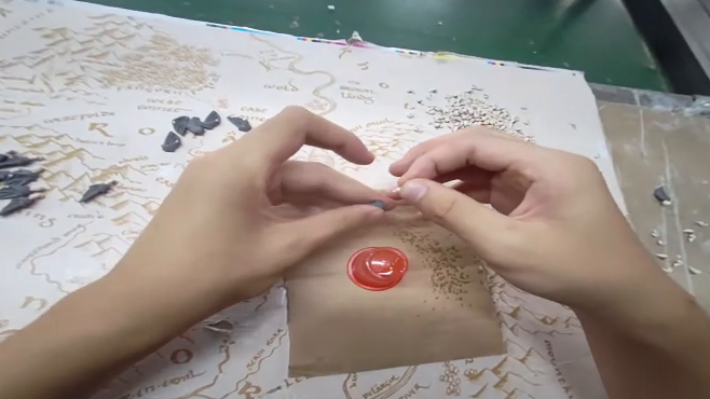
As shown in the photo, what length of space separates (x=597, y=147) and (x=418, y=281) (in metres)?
0.248

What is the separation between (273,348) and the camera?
192mm

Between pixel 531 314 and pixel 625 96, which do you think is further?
pixel 625 96

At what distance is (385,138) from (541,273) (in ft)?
0.612

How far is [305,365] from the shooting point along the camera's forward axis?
185mm

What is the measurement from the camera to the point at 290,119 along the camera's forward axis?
149 mm

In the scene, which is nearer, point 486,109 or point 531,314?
point 531,314

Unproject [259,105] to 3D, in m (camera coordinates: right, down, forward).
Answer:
(-0.077, -0.100, 0.283)

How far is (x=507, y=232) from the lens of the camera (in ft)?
0.494

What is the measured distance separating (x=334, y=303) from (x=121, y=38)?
0.329 meters

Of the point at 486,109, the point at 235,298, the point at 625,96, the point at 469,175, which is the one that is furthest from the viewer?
the point at 625,96

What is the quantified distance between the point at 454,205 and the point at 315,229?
0.070m

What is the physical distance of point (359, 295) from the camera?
0.692 feet

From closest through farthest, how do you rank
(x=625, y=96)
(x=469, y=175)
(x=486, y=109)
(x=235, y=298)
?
(x=235, y=298), (x=469, y=175), (x=486, y=109), (x=625, y=96)

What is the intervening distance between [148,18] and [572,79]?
1.330ft

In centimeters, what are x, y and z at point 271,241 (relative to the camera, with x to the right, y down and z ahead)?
(-3.8, 2.6, 15.2)

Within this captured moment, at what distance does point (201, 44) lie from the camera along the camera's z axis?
307 mm

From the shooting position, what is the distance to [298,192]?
17.9cm

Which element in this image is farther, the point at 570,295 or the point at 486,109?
the point at 486,109

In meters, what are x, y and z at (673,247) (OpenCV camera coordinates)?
(0.268, 0.054, 0.282)

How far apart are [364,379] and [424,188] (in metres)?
0.155

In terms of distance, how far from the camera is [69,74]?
26.8 cm

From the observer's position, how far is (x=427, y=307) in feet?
0.703
